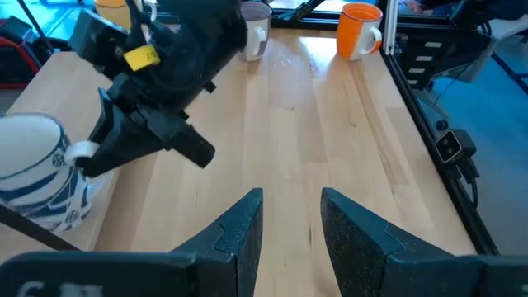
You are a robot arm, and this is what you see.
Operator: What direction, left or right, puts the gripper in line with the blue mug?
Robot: left
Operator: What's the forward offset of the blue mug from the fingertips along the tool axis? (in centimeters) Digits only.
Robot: 11.3
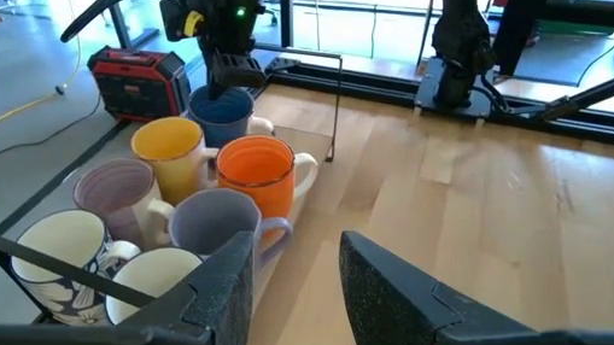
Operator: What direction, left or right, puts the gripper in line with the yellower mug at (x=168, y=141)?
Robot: left
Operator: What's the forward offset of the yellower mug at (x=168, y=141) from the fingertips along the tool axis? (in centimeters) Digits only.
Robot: 37.5
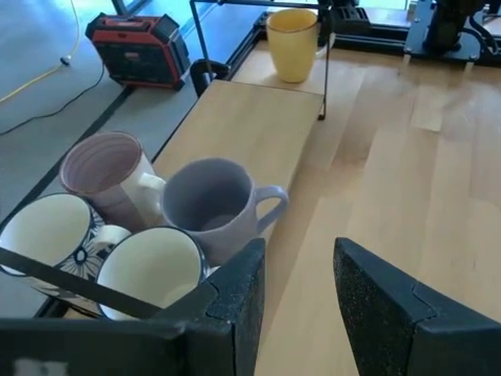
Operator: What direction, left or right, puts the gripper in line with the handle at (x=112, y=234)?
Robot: left
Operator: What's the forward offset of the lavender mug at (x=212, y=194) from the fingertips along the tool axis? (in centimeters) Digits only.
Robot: 23.4
